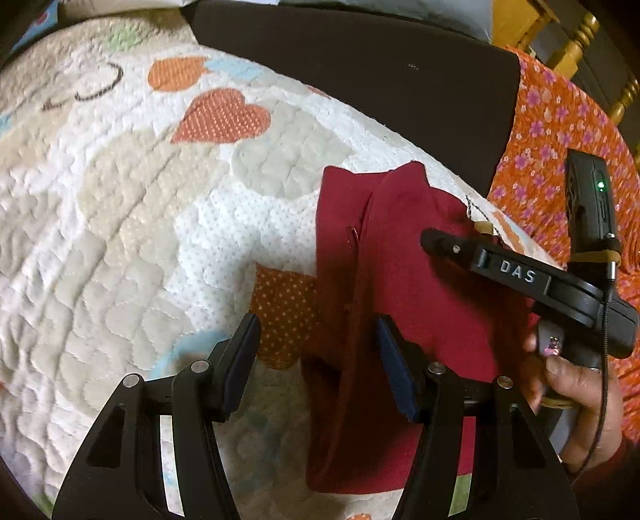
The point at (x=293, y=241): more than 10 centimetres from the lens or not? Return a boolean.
true
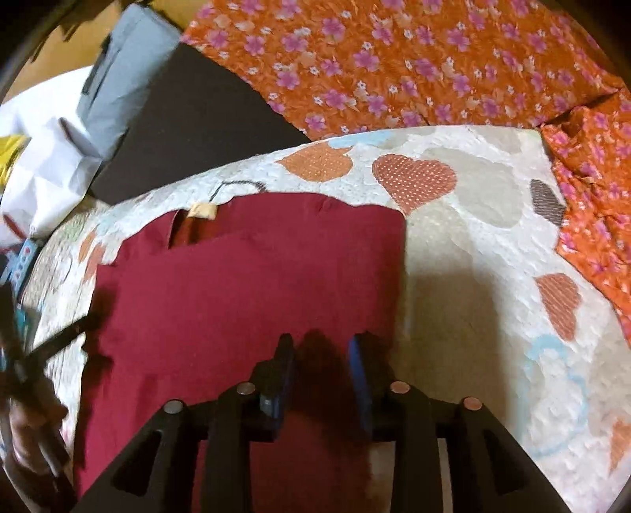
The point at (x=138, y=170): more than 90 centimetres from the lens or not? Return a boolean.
false
